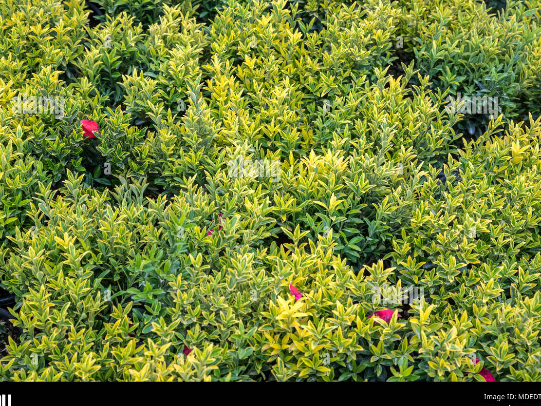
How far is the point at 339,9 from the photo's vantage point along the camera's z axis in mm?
5177

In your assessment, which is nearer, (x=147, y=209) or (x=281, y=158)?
(x=147, y=209)

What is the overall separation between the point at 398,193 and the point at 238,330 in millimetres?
1462

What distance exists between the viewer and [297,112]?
14.9 feet

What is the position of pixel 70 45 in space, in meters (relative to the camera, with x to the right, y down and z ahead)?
(-1.70, -1.34, 4.70)

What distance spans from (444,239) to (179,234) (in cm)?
167

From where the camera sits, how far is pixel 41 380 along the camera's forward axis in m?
2.90

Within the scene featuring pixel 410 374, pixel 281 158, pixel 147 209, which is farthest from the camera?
pixel 281 158

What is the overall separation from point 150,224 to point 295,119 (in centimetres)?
147

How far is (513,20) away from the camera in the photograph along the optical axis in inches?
204

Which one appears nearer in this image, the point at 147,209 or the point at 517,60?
the point at 147,209

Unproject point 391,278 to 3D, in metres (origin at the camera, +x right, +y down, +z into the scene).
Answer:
(0.80, 0.50, 3.74)

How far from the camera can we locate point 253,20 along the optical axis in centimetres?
493

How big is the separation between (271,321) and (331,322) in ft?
1.08

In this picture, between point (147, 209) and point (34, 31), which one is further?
point (34, 31)

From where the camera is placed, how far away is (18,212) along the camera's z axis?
363 centimetres

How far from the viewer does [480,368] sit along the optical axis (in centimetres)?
304

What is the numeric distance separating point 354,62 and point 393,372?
2.70m

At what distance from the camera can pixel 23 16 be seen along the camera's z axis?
465 centimetres

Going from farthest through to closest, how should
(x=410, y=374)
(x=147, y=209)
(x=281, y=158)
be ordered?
(x=281, y=158), (x=147, y=209), (x=410, y=374)

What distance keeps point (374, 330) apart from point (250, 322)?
27.3 inches

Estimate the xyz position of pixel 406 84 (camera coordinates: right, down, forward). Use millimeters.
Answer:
(1200, -1043, 4955)

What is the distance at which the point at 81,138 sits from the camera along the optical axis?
13.2 feet
